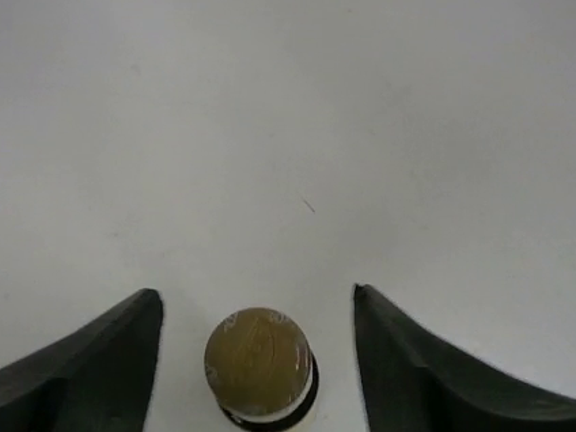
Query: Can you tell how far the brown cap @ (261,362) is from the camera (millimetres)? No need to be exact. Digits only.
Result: 130
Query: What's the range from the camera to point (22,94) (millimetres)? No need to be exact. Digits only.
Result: 341
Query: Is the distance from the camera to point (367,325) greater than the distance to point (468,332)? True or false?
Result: false
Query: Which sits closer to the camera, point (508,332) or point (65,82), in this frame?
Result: point (508,332)
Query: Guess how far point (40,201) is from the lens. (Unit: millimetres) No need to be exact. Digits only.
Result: 313
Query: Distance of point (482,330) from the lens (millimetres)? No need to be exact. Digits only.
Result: 283
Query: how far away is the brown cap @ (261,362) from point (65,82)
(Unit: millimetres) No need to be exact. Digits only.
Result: 282
